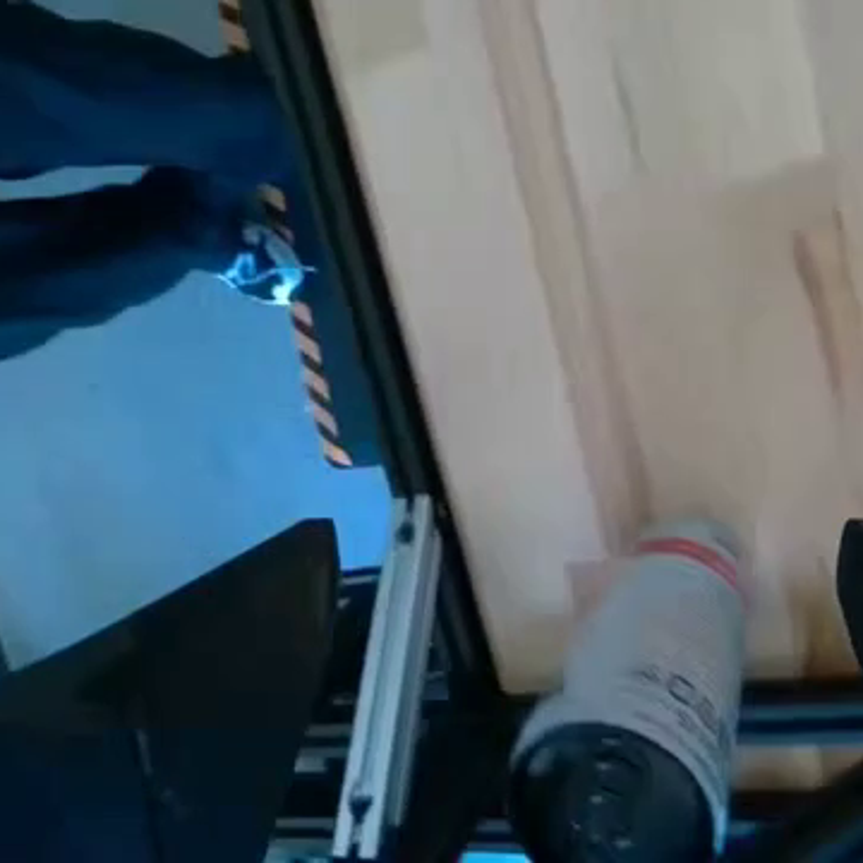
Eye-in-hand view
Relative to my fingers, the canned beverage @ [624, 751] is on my right.
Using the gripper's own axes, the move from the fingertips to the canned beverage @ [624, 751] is 1.4 cm right, 8.6 cm down and 5.7 cm forward.
